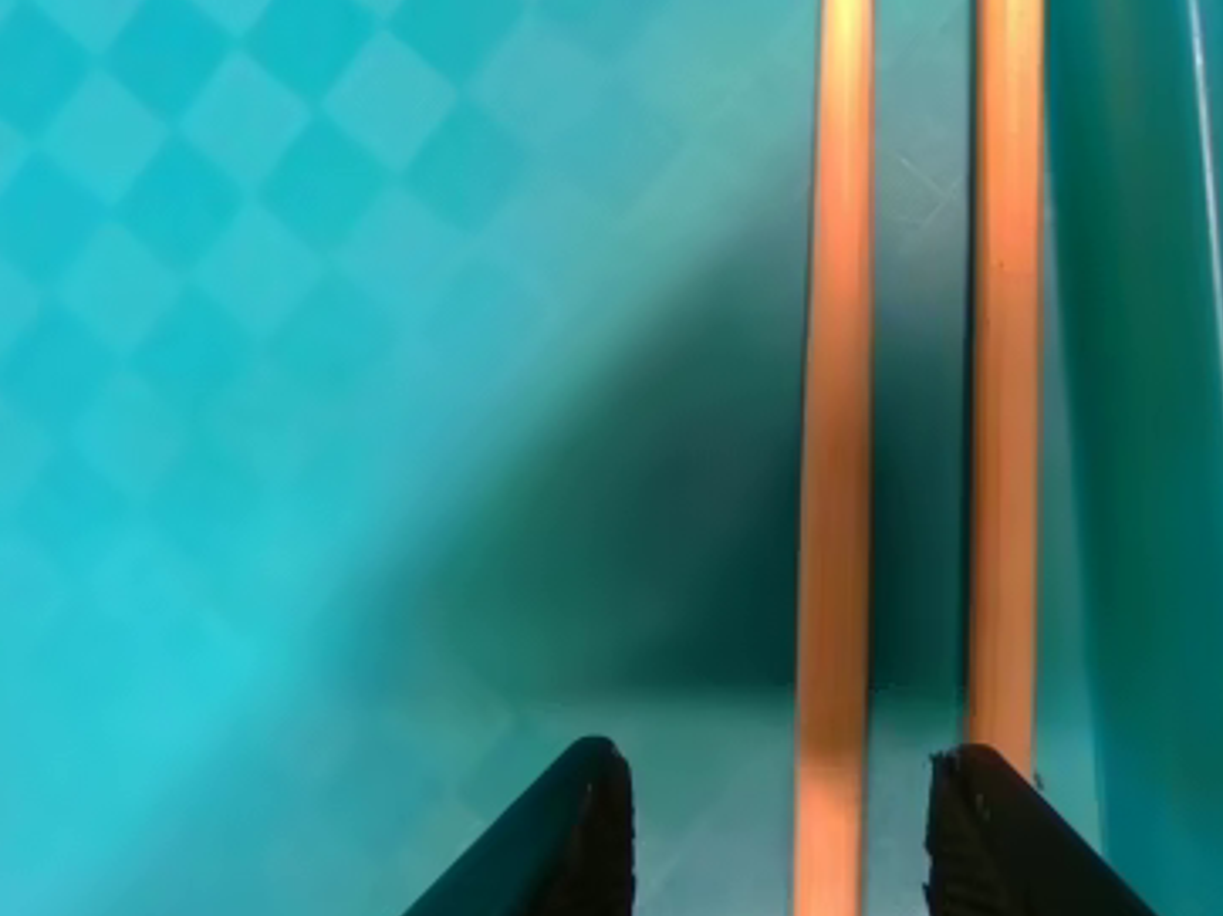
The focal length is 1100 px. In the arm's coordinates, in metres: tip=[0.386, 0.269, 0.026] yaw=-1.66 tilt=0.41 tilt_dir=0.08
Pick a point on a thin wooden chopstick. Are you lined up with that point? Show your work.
Thin wooden chopstick: pixel (836, 376)
Spot straight below the gripper: (793, 712)
Gap right in the image ≈ 0.005 m
Gap up in the image ≈ 0.037 m
Image right, in the arm's axes = (cos(yaw), sin(yaw)) = (cos(-1.66), sin(-1.66)) = (-0.089, -0.996)
Image up, in the arm's axes = (-sin(yaw), cos(yaw)) = (0.996, -0.089)
Move = gap right * image right + gap up * image up = 0.005 * (-0.089, -0.996) + 0.037 * (0.996, -0.089) = (0.036, -0.008) m
Target = tip + move = (0.386, 0.269) + (0.036, -0.008) = (0.422, 0.261) m
Distance to move = sqrt(0.036^2 + (-0.008)^2) = 0.037 m
Lined up (within 0.02 m)? 0.037 >= 0.02, so no
